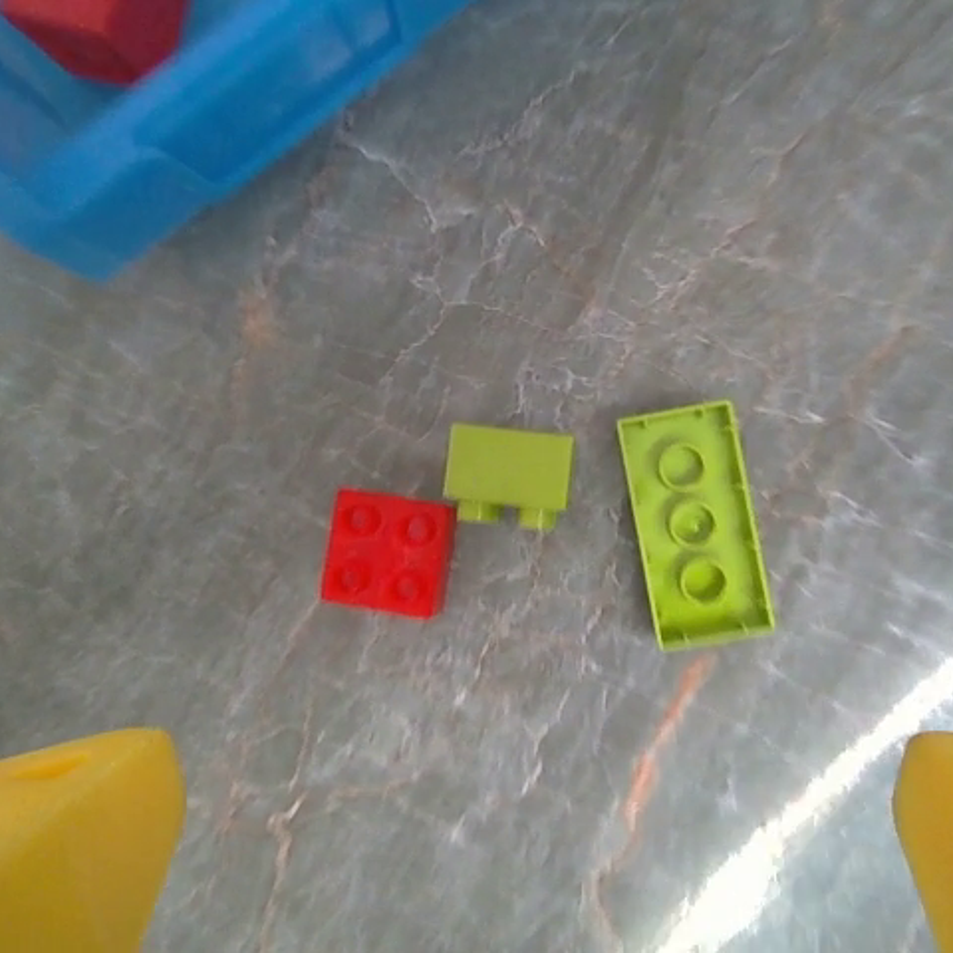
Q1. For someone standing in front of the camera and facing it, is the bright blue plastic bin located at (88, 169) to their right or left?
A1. right

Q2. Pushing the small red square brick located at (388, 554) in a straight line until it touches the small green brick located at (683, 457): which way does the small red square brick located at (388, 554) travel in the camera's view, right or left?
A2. right

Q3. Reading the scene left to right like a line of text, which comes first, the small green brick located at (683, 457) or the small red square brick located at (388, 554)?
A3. the small red square brick

